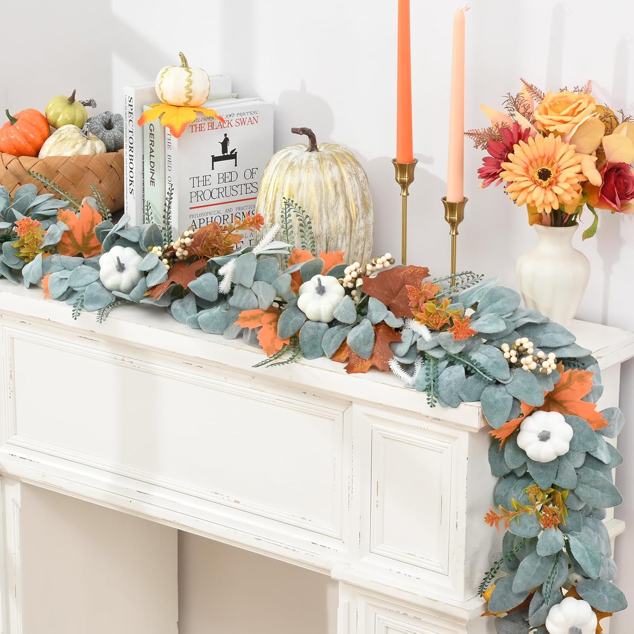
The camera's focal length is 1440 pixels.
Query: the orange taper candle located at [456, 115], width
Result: Looks like 0.02 m.
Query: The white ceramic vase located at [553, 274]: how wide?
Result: 0.09 m, roughly.
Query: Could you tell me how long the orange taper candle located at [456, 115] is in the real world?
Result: Probably 0.24 m.
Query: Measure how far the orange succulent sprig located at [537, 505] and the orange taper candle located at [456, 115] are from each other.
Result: They're about 0.50 m apart.
